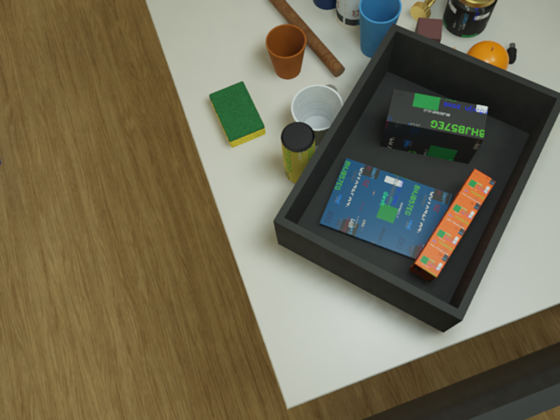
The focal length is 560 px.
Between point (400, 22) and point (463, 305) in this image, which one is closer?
point (463, 305)

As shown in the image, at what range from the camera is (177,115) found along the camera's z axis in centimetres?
200.8

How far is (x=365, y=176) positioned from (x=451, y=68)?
0.230 meters

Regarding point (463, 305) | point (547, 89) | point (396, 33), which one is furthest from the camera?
point (396, 33)

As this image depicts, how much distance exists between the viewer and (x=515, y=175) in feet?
2.924

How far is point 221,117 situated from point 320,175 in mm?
213

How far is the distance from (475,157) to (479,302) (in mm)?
254

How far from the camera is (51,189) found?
6.352 ft

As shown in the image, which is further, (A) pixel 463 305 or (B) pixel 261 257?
(B) pixel 261 257

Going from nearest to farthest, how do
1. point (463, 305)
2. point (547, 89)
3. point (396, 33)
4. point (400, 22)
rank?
point (463, 305) → point (547, 89) → point (396, 33) → point (400, 22)

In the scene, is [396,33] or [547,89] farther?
[396,33]

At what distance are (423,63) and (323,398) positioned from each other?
1068 mm

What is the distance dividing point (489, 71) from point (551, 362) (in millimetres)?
505

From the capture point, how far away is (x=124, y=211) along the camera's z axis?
189.3 centimetres

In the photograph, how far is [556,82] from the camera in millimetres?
1016

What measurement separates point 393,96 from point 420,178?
0.493ft

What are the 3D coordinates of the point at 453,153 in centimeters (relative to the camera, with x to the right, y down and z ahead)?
(29.4, -9.5, 94.5)

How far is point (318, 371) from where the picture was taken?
2.842 ft

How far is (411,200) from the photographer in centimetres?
93.8

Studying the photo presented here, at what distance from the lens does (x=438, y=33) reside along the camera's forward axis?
3.329 feet

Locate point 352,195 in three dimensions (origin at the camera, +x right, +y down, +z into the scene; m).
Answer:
(0.123, -0.024, 0.947)

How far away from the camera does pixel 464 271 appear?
89.9cm

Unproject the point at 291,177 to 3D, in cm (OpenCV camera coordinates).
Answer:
(2.0, -5.6, 95.3)
